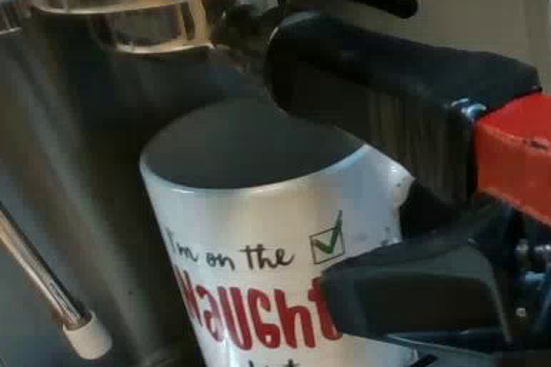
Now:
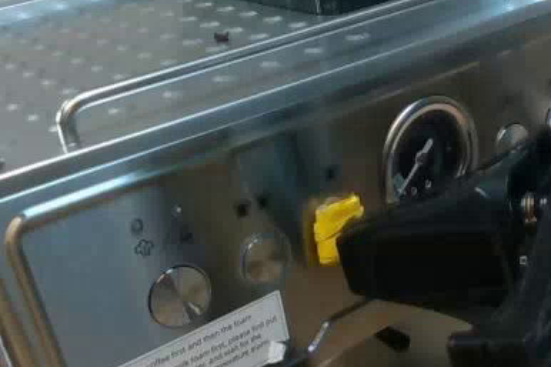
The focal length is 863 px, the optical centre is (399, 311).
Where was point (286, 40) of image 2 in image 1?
out of view
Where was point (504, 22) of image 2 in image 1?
out of view
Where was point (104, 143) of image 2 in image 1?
out of view
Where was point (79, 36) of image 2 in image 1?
out of view
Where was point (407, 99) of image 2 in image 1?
out of view
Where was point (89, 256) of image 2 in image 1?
out of view
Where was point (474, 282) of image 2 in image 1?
out of view
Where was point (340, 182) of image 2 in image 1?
out of view
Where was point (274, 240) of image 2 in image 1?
out of view
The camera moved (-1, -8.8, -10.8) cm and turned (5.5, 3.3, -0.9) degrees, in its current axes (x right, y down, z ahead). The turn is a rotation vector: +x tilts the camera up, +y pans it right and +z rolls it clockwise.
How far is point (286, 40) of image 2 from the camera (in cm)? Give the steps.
In image 1: out of view, so can't triangulate
Depth by eye ≈ 27.6 cm
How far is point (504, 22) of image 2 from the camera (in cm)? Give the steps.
In image 1: out of view, so can't triangulate
Depth by eye ≈ 31.6 cm
